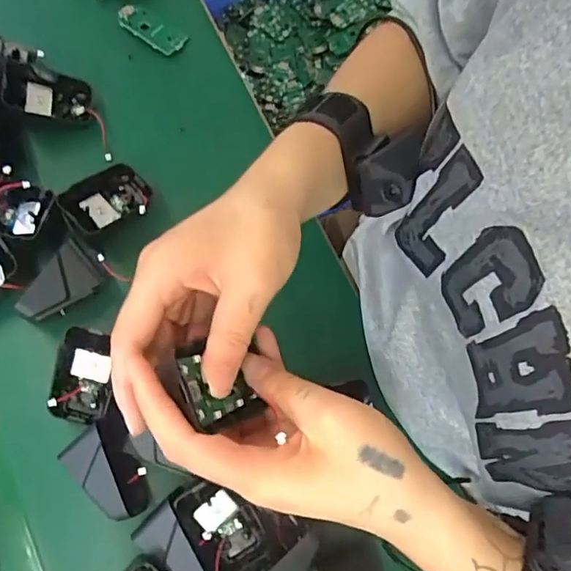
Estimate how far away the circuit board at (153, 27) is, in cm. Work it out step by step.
Edge pixels: (118, 10), (182, 51)
True span ≈ 6.8 cm
Span in pixels = √((182 - 118)² + (51 - 10)²) = 76 px
Focal length ≈ 530 px
Depth = focal length × true span / span in pixels = 530 × 6.8 / 76 = 47.4 cm
